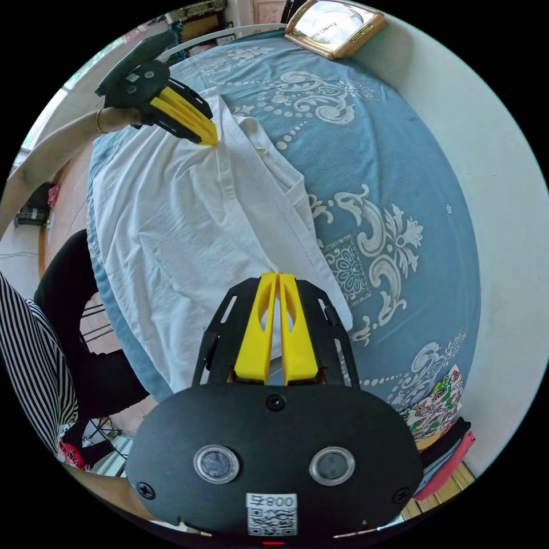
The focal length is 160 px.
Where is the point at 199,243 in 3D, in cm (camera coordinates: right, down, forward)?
(-15.4, -6.8, 29.3)

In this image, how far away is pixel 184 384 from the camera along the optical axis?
30.4cm

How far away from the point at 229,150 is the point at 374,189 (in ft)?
1.073

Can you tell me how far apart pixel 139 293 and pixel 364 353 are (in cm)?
55.3

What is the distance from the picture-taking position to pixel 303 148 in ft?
0.904

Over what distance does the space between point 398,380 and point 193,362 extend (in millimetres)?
559

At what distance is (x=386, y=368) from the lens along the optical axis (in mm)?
323

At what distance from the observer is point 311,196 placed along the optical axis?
28.8 cm

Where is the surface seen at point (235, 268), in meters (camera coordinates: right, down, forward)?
(-0.078, -0.018, 0.297)

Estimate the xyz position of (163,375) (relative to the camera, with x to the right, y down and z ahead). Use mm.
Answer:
(-290, 249, 304)

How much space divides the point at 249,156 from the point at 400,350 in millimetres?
585

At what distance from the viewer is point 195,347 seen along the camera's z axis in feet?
1.016

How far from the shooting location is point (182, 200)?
0.283 metres

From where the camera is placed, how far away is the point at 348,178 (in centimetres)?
28.0

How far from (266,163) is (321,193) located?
0.127 meters

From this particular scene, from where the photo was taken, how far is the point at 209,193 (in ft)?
0.929

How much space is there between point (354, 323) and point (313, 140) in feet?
1.362

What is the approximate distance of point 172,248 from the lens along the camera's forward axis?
29.3cm
